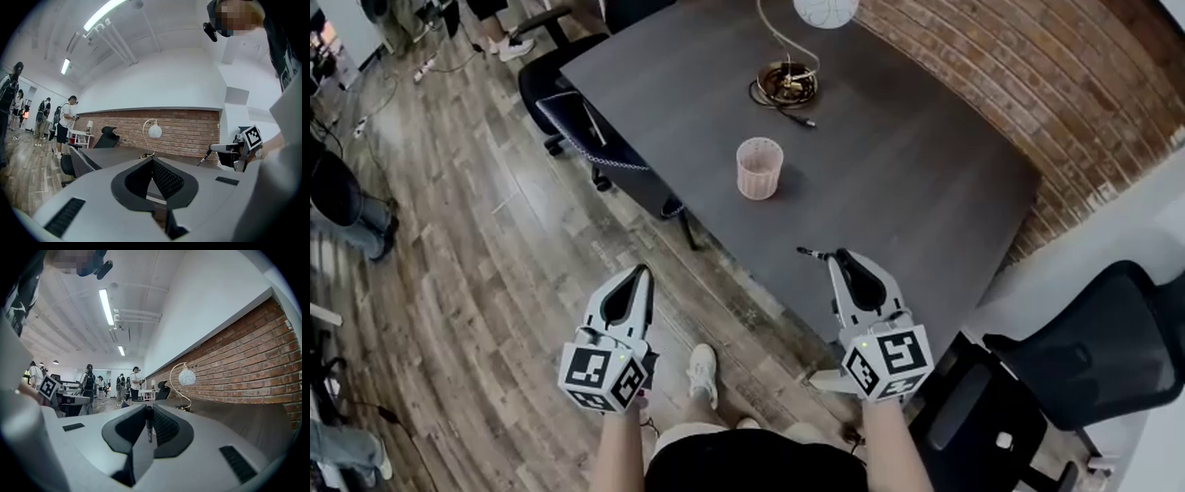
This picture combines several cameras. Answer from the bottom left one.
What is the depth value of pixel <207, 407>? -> 491 millimeters.
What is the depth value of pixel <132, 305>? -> 1728 millimeters.
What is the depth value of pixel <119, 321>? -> 1933 millimeters.
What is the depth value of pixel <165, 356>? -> 1585 millimeters.
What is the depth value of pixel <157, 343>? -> 2114 millimeters.
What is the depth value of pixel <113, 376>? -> 4940 millimeters.
